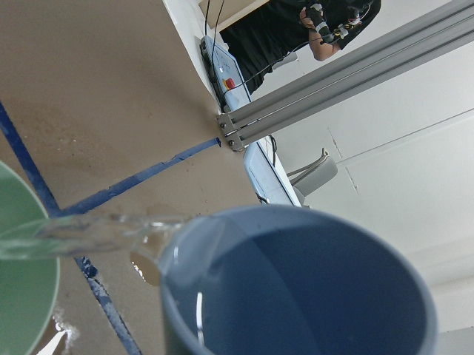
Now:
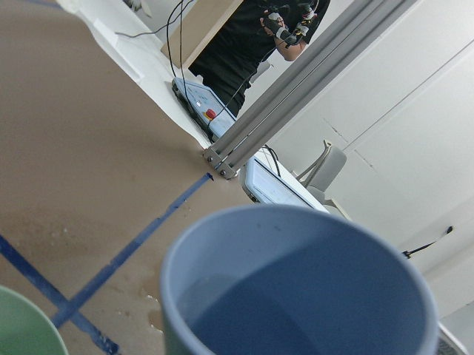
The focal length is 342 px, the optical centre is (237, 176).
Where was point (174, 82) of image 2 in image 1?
[204, 40]
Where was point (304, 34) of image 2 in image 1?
[342, 37]
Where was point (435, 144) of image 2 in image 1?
[421, 187]
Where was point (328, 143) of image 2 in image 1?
[326, 152]
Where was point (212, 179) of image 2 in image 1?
[219, 145]
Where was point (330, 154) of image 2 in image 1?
[324, 163]
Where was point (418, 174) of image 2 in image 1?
[395, 209]
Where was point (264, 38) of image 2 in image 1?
[301, 28]
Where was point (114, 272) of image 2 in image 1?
[110, 199]
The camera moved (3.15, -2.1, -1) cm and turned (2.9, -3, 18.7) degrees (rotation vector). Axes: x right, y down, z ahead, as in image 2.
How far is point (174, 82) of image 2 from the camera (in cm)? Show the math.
Same point in image 1: (204, 40)
Lens distortion: small
Without the rotation = (204, 40) rotated by (-2.9, 3, -18.7) degrees = (184, 75)
Disparity in x = 184 − 174 = 10 px
Pixels from centre = 184 − 237 = -53 px
Depth = (focal length × move right − pixels from centre × move ahead) ÷ disparity = (342 × 3.15 − (-53) × (-1)) ÷ 10 = (1077.3 − 53) ÷ 10 = 1024.3 ÷ 10 = 102.4 cm
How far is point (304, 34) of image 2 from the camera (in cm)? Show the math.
Same point in image 1: (342, 37)
Lens distortion: small
Without the rotation = (342, 37) rotated by (-2.9, 3, -18.7) degrees = (312, 26)
Disparity in x = 312 − 304 = 8 px, too small to triangulate
Depth ≈ 132.3 cm
